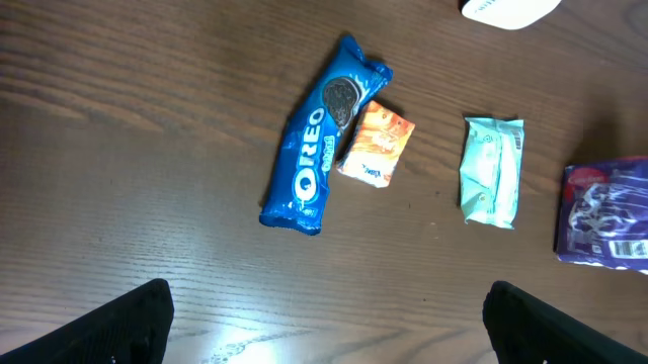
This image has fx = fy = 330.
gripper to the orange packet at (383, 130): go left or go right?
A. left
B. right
B
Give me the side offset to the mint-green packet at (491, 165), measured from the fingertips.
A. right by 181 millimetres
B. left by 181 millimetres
A
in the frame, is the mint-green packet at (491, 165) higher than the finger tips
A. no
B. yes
B
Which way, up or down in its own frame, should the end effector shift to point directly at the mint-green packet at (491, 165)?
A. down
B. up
A
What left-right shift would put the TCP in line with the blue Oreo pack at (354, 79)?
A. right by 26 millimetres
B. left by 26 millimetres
A
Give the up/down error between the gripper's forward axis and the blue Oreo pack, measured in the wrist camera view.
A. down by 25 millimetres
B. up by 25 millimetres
B
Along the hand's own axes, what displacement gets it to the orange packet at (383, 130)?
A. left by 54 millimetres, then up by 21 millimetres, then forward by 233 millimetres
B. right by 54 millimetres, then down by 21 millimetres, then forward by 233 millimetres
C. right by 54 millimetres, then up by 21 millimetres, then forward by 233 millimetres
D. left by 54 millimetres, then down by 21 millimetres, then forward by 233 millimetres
B
